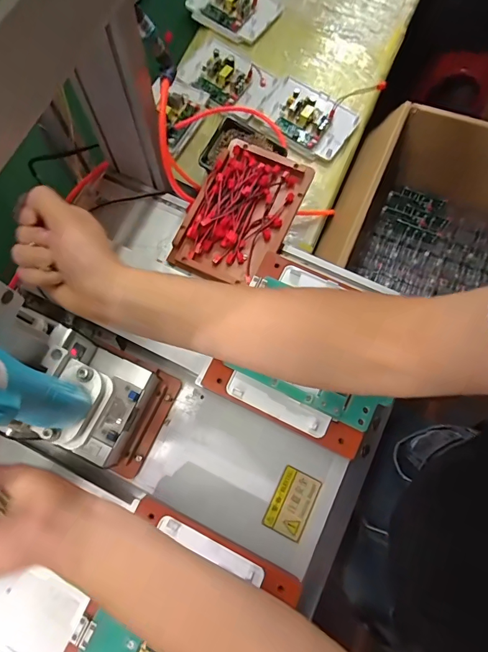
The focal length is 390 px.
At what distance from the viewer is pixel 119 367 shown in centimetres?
45.5

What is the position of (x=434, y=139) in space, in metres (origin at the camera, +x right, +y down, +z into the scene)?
(0.360, -0.355, 0.773)

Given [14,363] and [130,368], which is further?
[130,368]

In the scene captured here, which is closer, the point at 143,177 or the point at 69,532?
the point at 69,532

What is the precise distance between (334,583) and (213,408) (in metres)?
0.45

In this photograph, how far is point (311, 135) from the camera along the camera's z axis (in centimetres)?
78.9

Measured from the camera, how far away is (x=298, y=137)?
78.9 centimetres

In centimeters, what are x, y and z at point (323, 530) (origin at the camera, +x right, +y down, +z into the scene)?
(9.9, 25.8, 48.9)

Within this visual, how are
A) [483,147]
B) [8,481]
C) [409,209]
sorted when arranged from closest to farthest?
[8,481] < [483,147] < [409,209]

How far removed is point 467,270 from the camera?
883mm

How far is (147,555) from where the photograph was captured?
0.30 meters

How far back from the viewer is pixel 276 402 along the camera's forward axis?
472mm

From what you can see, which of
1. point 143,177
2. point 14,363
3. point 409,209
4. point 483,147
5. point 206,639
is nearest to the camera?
point 14,363

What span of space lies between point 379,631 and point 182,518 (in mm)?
385

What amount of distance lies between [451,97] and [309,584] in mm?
1624

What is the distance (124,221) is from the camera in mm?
586

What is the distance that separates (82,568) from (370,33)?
1.10 meters

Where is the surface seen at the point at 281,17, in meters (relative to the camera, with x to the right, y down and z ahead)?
(0.080, -0.675, 0.869)

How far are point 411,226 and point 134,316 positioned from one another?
768 millimetres

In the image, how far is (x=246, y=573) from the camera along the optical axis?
0.41m

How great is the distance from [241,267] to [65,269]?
0.29m

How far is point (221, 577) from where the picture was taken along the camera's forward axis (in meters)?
0.31

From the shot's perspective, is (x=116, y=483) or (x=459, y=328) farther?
(x=116, y=483)
